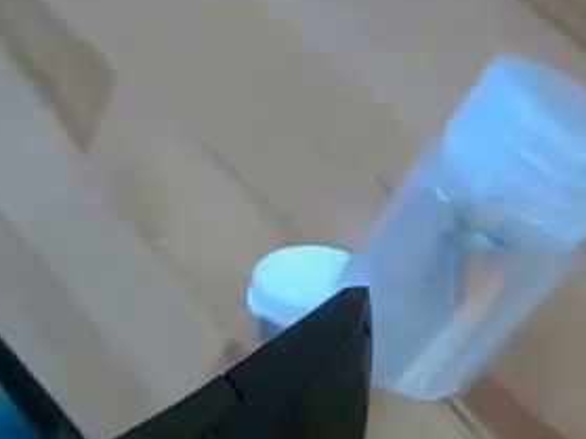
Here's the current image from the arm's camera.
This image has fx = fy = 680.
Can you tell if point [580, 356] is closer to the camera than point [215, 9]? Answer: Yep
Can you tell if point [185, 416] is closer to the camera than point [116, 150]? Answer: Yep
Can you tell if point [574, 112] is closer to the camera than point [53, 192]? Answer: Yep
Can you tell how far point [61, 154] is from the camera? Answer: About 9.0 inches
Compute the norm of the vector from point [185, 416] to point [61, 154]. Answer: About 6.9 inches
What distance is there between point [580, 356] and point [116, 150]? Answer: About 5.6 inches
